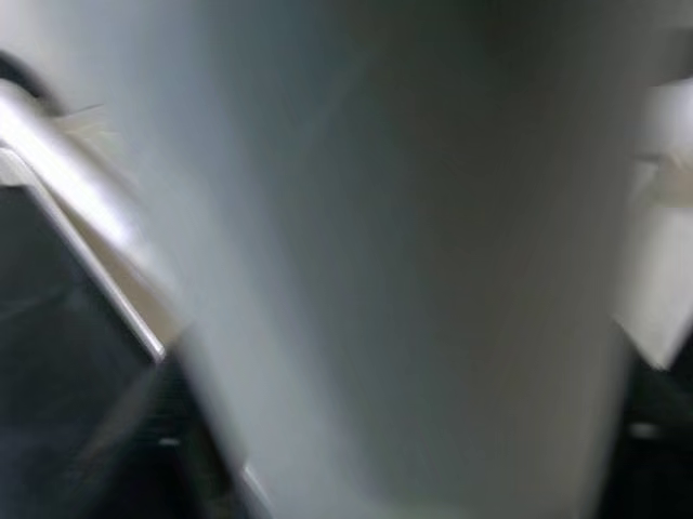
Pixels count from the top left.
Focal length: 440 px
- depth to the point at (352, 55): 63mm
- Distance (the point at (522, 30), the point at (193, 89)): 66mm
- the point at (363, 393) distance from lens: 93mm
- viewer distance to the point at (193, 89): 92mm
